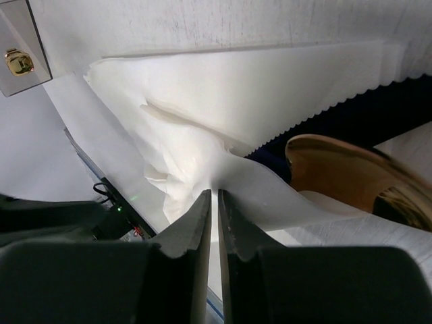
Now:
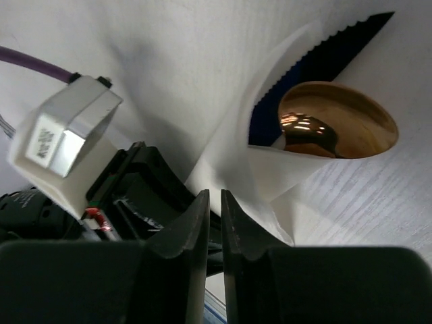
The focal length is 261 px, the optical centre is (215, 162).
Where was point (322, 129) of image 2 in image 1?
moved
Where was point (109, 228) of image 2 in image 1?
hidden
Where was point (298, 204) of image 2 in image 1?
hidden
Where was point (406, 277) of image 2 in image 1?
on the gripper
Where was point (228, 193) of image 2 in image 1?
on the gripper
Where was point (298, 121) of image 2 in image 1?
moved
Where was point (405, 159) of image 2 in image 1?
out of view
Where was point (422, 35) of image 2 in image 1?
out of view
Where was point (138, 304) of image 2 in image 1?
on the gripper
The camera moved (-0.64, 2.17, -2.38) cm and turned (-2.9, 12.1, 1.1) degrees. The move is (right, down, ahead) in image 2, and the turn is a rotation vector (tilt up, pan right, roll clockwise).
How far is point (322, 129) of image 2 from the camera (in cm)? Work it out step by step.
In image 1: it moved, so can't triangulate
Depth by eye ≈ 9.9 cm
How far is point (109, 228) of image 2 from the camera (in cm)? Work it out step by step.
In image 1: hidden, so can't triangulate
Depth by eye ≈ 15.4 cm
